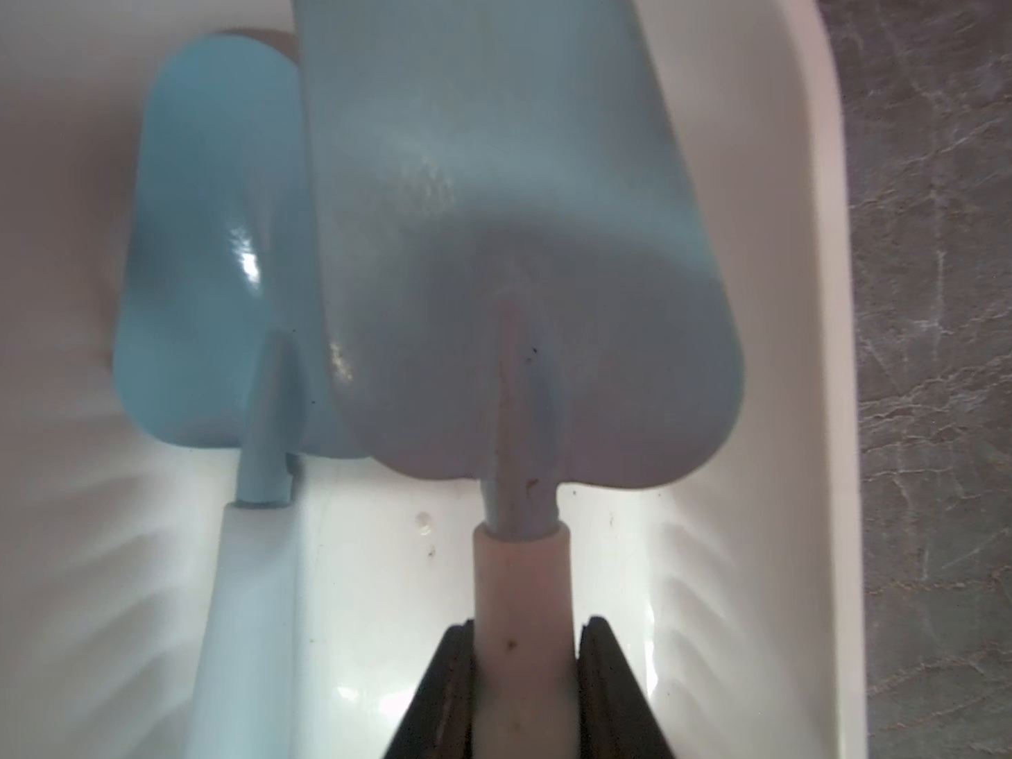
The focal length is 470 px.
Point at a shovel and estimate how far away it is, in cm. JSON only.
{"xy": [219, 338], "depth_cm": 12.1}
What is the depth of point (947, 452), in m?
0.153
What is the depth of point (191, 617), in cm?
13.4
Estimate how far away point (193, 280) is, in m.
0.116
